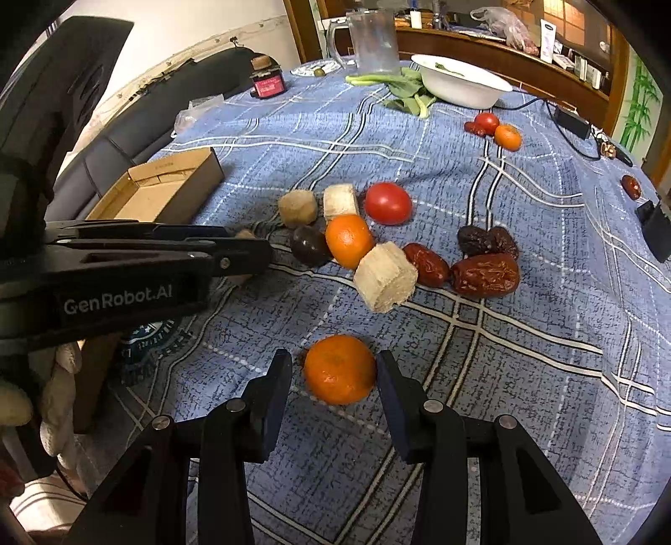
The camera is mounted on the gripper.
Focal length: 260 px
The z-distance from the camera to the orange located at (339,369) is 0.106 metres.
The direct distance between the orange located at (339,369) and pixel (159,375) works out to 0.130 metres.
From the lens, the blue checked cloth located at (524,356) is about 0.113 metres away.
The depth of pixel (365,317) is 0.144 metres.
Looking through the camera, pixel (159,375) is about 0.142 metres away.
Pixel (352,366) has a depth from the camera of 0.107 metres.
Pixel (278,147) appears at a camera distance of 0.252 metres.
